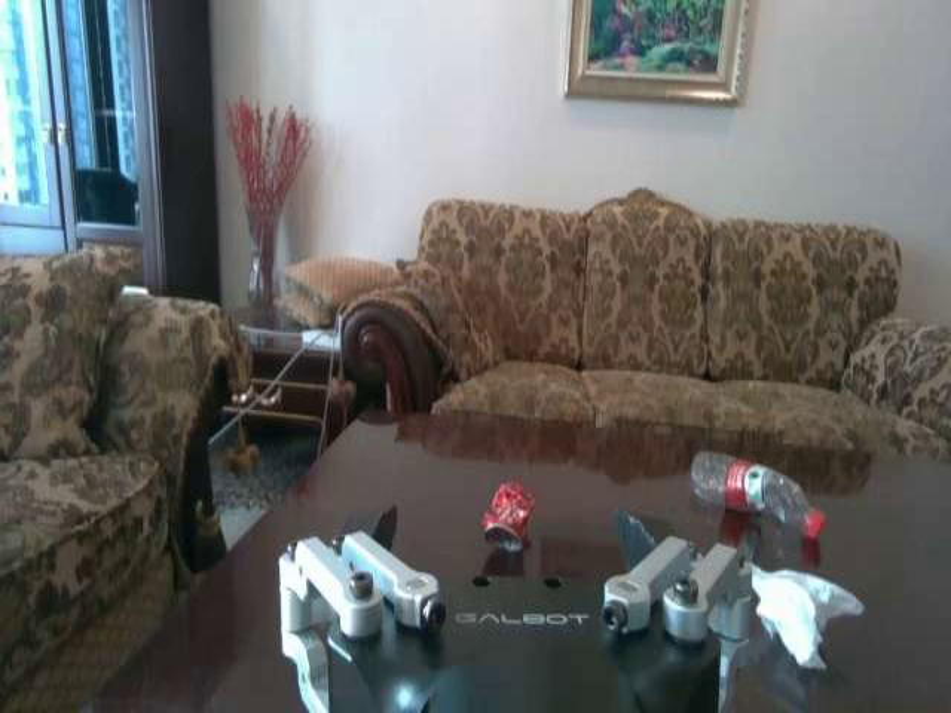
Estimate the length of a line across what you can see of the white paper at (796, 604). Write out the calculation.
Real span ~ 7.5 cm
Edges: (776, 636), (815, 577)
Span in the image = sqrt((815 - 776)**2 + (636 - 577)**2) = 71 px
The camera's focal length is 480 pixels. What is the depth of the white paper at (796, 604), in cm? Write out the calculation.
Distance = focal length * real span / span in the image = 480 * 7.5 / 71 = 50.7 cm
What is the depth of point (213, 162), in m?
2.544
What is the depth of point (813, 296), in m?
2.014
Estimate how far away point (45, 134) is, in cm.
218.2
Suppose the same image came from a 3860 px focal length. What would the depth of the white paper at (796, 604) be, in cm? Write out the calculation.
Distance = focal length * real span / span in the image = 3860 * 7.5 / 71 = 407.7 cm
